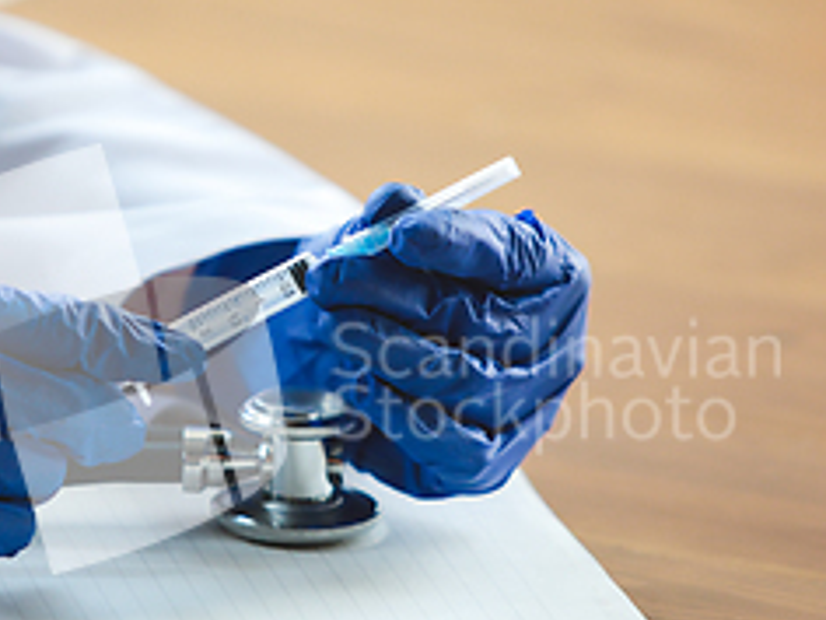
- gripper opening for the stethoscope: 4 cm
